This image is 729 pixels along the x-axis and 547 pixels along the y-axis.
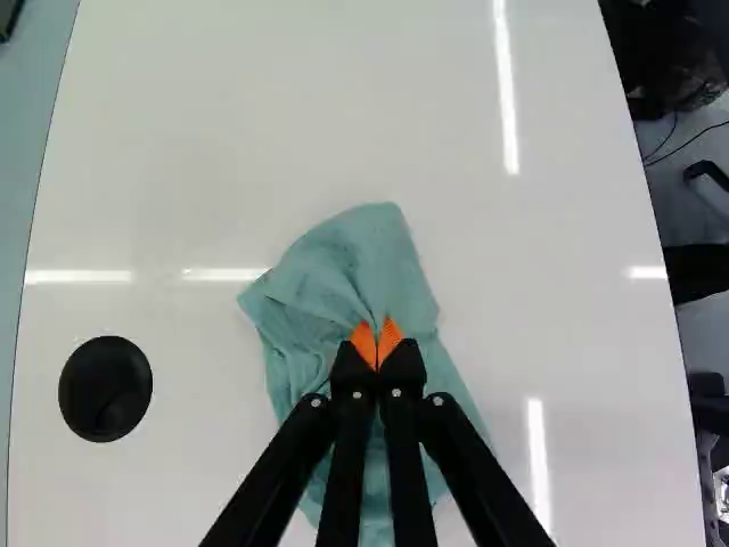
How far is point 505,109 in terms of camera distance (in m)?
0.265

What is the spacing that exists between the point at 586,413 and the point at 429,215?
21.3cm

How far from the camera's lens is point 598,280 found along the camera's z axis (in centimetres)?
24.0

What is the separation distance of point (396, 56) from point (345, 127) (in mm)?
95

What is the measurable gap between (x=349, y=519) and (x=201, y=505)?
0.715ft

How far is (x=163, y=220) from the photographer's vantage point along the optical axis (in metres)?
0.253

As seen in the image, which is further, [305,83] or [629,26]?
[629,26]

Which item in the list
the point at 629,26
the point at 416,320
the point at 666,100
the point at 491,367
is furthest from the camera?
the point at 666,100

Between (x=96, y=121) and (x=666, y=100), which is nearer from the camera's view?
(x=96, y=121)

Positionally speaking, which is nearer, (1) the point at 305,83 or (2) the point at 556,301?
(2) the point at 556,301

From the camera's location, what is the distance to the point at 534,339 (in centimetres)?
23.3

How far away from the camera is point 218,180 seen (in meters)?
0.258

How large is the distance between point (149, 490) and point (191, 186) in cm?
26.7

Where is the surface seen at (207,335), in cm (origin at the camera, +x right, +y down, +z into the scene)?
(-14.6, 4.5, 23.6)

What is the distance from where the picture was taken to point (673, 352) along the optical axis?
0.755 ft

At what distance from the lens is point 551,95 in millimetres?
267

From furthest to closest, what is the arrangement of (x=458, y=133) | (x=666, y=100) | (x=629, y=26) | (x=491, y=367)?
(x=666, y=100)
(x=629, y=26)
(x=458, y=133)
(x=491, y=367)

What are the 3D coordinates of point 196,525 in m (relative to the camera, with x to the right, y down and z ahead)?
(-0.145, 0.195, 0.213)

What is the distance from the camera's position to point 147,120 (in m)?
0.269

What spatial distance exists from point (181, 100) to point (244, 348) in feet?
0.847

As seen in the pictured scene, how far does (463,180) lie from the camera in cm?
25.5

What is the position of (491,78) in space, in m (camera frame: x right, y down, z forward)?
(0.117, -0.208, 0.271)

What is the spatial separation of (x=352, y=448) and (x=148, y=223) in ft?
0.916
